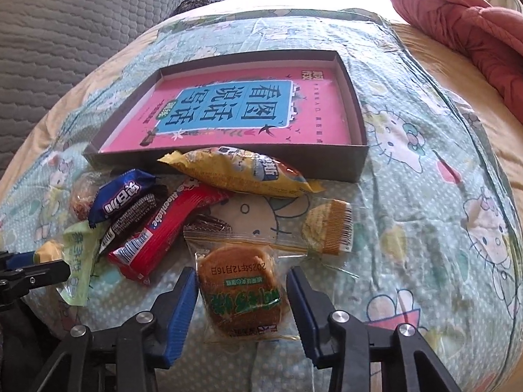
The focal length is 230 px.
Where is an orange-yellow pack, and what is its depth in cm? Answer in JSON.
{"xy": [224, 167], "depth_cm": 16.1}
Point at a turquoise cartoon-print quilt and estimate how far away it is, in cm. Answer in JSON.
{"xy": [440, 261], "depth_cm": 12.2}
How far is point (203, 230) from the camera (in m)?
0.158
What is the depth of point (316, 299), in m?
0.086
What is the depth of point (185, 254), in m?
0.171
